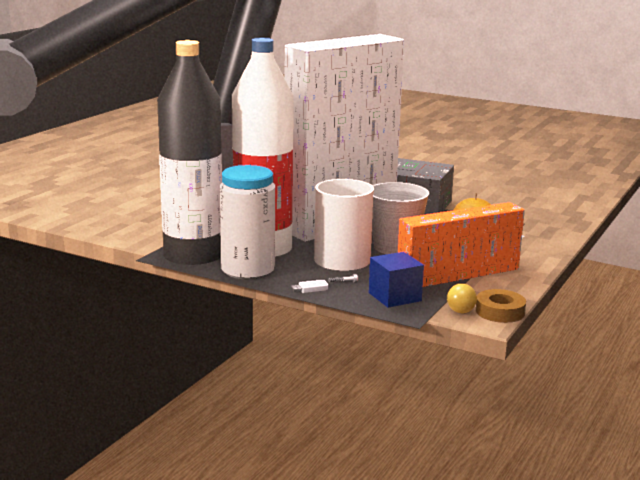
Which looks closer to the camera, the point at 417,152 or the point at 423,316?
the point at 423,316

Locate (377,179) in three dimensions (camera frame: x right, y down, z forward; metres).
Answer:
(0.092, -0.097, 1.557)

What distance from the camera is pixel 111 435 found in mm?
2515

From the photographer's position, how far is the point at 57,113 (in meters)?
2.120

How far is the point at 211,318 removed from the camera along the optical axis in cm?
284.6

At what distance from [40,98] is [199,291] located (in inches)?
33.98

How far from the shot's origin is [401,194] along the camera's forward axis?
1.496 meters

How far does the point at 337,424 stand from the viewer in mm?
2639

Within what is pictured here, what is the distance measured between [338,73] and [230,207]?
27.9 cm

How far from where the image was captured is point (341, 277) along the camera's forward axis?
1.372 meters

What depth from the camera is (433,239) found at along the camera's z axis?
132.6 cm

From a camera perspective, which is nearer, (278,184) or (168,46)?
(278,184)

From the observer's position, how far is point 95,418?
8.012 feet

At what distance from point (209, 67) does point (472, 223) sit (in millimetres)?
1420

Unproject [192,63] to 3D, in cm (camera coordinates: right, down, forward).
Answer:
(-17.4, -24.1, 133.2)

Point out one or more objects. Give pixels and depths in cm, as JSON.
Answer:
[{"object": "box", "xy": [342, 116], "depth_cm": 147.3}, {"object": "bottle", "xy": [190, 161], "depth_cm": 135.0}]

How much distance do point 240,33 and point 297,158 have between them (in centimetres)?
23.0

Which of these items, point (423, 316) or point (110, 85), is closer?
point (423, 316)
